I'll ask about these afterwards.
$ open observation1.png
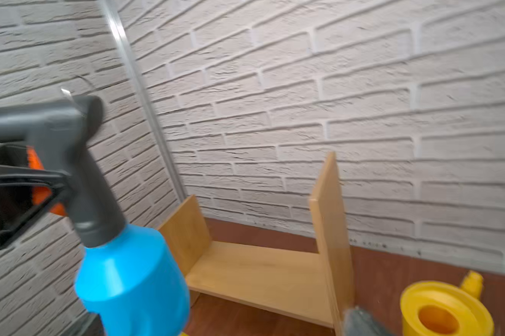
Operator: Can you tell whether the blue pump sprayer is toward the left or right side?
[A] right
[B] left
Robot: [B]
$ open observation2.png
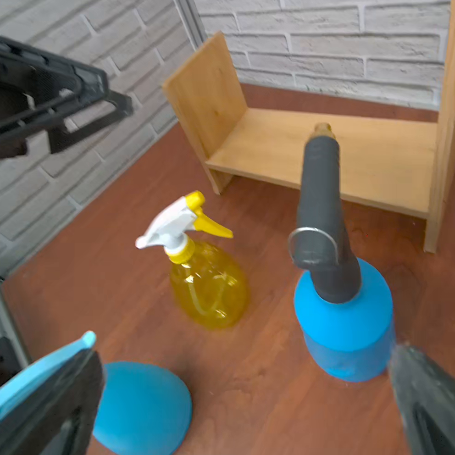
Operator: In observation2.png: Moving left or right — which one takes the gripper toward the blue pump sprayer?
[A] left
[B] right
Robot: [B]
